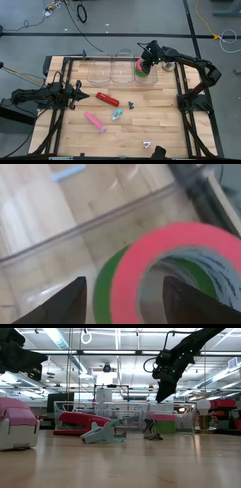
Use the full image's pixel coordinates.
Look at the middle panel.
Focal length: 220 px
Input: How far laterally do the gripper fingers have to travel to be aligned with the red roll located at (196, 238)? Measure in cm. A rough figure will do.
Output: right by 6 centimetres
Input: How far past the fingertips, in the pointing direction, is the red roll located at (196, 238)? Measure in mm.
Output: ~71 millimetres
